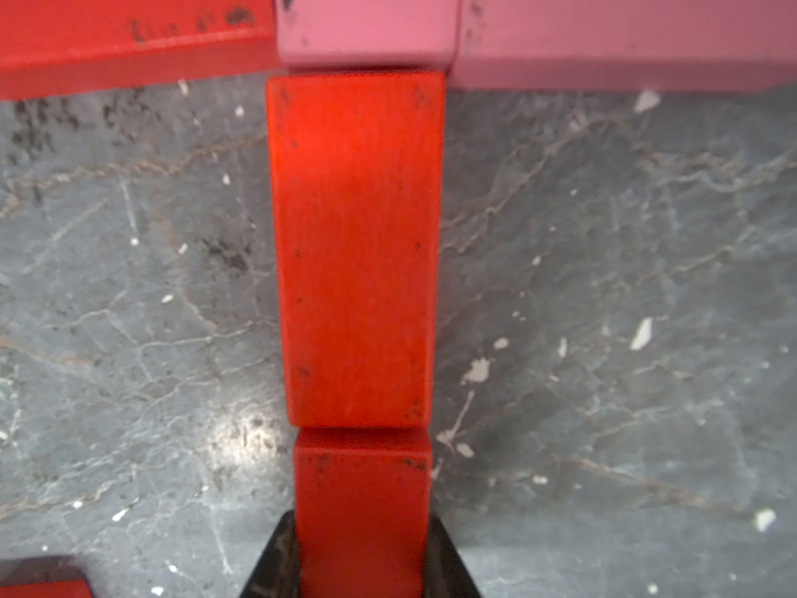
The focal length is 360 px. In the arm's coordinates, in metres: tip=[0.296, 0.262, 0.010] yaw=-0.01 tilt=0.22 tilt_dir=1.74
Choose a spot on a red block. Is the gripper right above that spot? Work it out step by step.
Red block: pixel (362, 491)
Where the gripper would land: (366, 530)
Offset right in the image ≈ 0.000 m
Offset up in the image ≈ 0.020 m
Image right, in the arm's axes = (cos(yaw), sin(yaw)) = (cos(-0.01), sin(-0.01)) = (1.000, -0.010)
Image up, in the arm's axes = (-sin(yaw), cos(yaw)) = (0.010, 1.000)
Move = offset right × image right + offset up × image up = 0.000 × (1.000, -0.010) + 0.020 × (0.010, 1.000) = (0.000, 0.020) m
Target = tip + move = (0.296, 0.262) + (0.000, 0.020) = (0.296, 0.282) m
Distance to move = √(0.000² + 0.020²) = 0.02000 m
Lined up (within 0.02 m)? 0.02000 ≥ 0.02, so no
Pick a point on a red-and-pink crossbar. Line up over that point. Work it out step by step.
Red-and-pink crossbar: pixel (370, 28)
Where the gripper would land: (366, 530)
Offset right in the image ≈ 0.001 m
Offset up in the image ≈ 0.100 m
Image right, in the arm's axes = (cos(yaw), sin(yaw)) = (cos(-0.01), sin(-0.01)) = (1.000, -0.010)
Image up, in the arm's axes = (-sin(yaw), cos(yaw)) = (0.010, 1.000)
Move = offset right × image right + offset up × image up = 0.001 × (1.000, -0.010) + 0.100 × (0.010, 1.000) = (0.002, 0.100) m
Target = tip + move = (0.296, 0.262) + (0.002, 0.100) = (0.298, 0.362) m
Distance to move = √(0.002² + 0.100²) = 0.100 m
Lined up before the move (within 0.02 m)? 0.100 ≥ 0.02, so no
